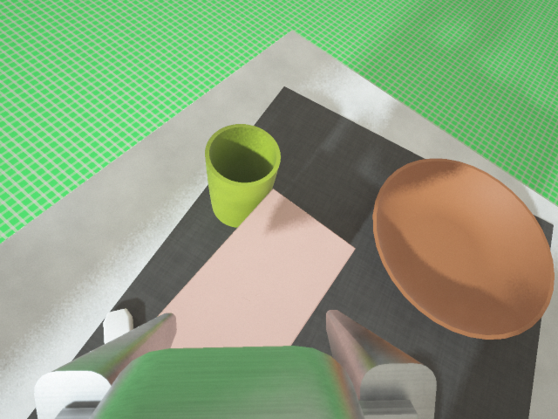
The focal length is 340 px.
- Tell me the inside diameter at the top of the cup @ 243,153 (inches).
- 2 inches
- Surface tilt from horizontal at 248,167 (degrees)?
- 88 deg
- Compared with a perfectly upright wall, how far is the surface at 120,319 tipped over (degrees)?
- 87 deg
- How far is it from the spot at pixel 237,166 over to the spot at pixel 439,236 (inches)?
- 8 inches
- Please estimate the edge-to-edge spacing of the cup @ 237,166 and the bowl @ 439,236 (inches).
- 3 inches
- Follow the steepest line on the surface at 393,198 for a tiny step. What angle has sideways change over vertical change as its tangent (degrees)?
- 46 deg
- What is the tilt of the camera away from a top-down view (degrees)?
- 27 deg
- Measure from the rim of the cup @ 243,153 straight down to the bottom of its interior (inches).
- 3 inches
